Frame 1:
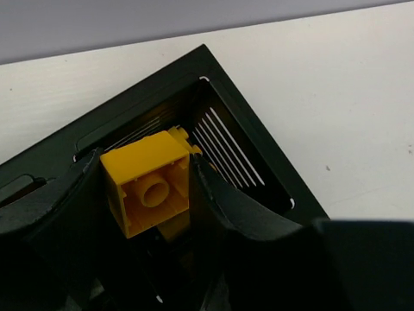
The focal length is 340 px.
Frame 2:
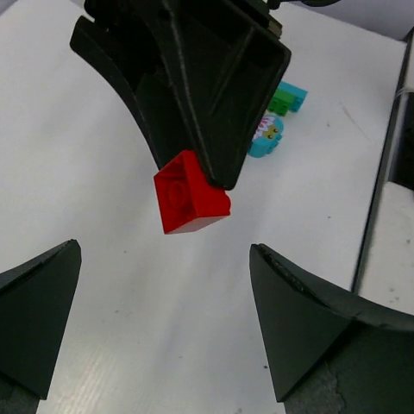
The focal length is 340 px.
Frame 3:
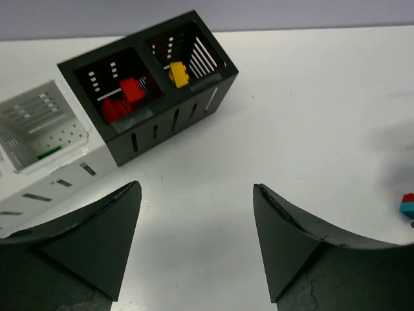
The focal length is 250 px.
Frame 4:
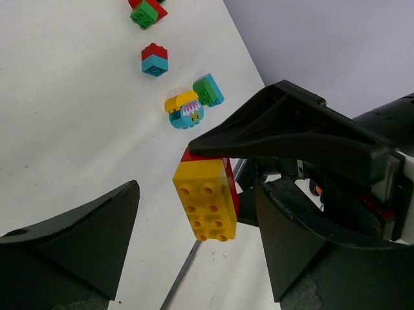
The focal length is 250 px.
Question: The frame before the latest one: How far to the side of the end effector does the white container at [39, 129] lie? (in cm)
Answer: left by 22.2

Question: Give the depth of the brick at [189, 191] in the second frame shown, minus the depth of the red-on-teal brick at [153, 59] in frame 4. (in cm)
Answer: -25.0

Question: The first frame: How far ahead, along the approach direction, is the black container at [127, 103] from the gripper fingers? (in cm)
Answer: 2.9

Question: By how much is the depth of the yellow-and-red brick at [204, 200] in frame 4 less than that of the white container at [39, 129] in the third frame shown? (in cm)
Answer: 16.9

